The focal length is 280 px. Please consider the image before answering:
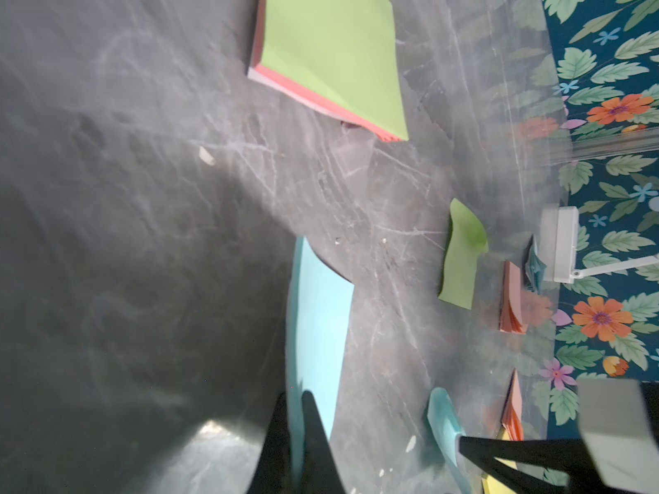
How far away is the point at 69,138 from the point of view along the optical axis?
0.061 m

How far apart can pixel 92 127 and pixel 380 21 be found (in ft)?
0.439

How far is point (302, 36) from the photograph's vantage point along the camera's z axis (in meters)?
0.100

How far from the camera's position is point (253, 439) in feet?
0.333

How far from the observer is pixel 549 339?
599mm

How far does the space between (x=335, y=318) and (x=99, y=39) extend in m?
0.119

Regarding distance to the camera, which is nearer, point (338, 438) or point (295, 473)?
point (295, 473)

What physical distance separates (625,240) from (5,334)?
0.946 meters

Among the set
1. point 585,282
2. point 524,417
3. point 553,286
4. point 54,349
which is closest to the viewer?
point 54,349

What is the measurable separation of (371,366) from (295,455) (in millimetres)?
97

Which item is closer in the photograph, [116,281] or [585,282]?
[116,281]

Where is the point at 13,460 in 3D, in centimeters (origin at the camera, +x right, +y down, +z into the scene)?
(-7.2, 4.6, 5.5)

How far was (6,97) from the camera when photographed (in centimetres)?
5.3

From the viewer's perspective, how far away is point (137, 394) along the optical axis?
7.3 cm

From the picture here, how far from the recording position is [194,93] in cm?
8.3

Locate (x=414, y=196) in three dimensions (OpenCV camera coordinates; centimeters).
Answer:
(5.4, -3.0, 18.6)

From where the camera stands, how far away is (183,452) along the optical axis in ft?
0.272

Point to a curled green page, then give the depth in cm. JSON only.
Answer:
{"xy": [461, 257], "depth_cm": 24.4}
